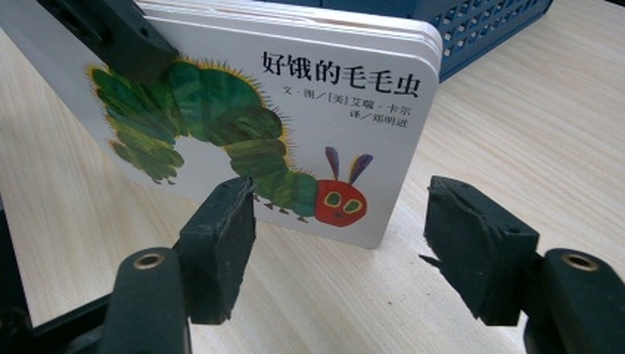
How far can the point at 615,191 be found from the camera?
0.699 ft

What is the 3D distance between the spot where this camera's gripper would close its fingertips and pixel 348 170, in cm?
2.3

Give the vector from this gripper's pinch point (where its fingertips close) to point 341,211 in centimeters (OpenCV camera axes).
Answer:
(0.7, 1.2, 5.8)

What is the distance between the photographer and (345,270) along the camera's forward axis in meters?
0.18

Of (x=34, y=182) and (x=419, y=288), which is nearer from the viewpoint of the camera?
(x=419, y=288)

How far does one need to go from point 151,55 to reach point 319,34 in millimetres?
52

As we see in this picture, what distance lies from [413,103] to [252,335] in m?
0.14

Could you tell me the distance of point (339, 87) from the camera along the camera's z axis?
0.366 feet

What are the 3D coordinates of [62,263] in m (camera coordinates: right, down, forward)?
(-0.148, 0.052, 0.189)

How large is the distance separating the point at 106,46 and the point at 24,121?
227mm

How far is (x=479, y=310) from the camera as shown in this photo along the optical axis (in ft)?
0.25

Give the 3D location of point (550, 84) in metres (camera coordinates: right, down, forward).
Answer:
(0.210, -0.081, 0.280)

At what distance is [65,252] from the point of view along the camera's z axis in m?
0.19

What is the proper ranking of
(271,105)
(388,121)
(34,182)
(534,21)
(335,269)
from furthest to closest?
(534,21) → (34,182) → (335,269) → (271,105) → (388,121)

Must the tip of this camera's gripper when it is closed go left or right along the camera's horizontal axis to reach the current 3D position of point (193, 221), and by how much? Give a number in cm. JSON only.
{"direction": "left", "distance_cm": 3.6}

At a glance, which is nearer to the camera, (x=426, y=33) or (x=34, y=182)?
(x=426, y=33)

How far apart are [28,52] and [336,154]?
0.487 ft

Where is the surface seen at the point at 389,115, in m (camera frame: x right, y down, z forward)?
(0.022, -0.017, 0.092)

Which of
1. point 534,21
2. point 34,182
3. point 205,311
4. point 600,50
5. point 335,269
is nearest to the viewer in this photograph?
point 205,311

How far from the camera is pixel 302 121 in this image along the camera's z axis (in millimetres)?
129

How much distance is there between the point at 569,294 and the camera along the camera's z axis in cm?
5.6

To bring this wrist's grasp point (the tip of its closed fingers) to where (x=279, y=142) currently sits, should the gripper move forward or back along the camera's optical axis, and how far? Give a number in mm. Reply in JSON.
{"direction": "forward", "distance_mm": 24}

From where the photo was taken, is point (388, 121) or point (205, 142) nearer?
point (388, 121)

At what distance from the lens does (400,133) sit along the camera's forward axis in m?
0.10

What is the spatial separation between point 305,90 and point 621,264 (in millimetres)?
208

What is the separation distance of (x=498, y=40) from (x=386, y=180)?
0.891 ft

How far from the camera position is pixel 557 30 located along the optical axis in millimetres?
332
